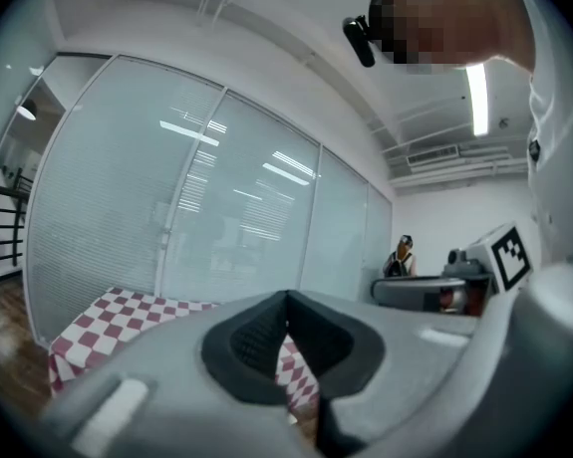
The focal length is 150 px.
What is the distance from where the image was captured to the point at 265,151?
1.146 metres

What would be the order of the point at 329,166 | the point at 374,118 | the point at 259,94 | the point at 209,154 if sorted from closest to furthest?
the point at 209,154, the point at 259,94, the point at 329,166, the point at 374,118

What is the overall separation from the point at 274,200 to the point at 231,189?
1.166 feet

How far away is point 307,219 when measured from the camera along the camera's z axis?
4.560ft

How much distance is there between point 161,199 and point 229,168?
0.501m

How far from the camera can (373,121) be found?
2079 millimetres

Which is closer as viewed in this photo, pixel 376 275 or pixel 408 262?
pixel 408 262

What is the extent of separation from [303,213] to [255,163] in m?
0.605

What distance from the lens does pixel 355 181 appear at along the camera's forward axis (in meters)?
1.880

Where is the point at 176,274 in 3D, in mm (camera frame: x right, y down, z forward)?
(-680, 295, 799)

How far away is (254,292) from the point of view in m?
1.099

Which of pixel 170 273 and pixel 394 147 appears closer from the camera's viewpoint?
pixel 170 273

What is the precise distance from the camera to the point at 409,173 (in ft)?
8.021

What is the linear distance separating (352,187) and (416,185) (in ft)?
6.482

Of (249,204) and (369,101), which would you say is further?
(369,101)

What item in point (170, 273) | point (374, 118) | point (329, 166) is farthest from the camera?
point (374, 118)

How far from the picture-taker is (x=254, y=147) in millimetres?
1091

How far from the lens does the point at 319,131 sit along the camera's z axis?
1.473 m

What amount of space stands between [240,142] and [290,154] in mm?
476

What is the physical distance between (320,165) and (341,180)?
0.382 m

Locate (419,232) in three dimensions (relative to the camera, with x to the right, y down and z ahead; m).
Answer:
(2.470, 0.104, 2.306)

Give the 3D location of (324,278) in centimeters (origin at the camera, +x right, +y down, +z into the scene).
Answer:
(39.6, 52.0, 152.9)

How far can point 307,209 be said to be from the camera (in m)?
1.390
